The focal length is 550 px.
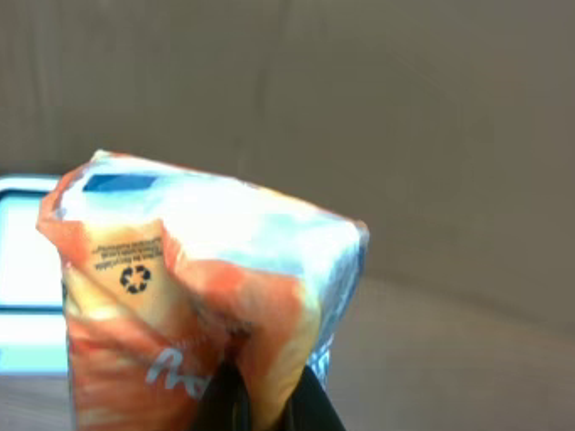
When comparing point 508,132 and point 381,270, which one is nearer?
point 508,132

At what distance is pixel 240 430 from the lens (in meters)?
0.074

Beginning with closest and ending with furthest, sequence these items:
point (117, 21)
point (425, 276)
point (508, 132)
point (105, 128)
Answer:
point (117, 21) < point (508, 132) < point (105, 128) < point (425, 276)

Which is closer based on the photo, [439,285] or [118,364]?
[118,364]

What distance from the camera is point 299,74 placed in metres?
0.321

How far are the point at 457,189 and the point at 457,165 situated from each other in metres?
0.026

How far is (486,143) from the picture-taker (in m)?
0.343

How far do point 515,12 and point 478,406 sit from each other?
0.330 m

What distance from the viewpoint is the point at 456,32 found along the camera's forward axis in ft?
0.923

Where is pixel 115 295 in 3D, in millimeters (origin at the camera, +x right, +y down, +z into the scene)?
(-30, 14, 94)

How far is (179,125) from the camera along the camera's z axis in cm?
38.1

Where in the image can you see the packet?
(188, 310)

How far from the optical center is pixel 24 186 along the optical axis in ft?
1.214

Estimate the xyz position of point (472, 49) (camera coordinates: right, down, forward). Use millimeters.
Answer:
(98, -88, 288)

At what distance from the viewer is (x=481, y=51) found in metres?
0.289

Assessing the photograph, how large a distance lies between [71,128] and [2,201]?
0.076 meters

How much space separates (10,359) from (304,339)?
14.06 inches

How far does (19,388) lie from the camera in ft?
1.286
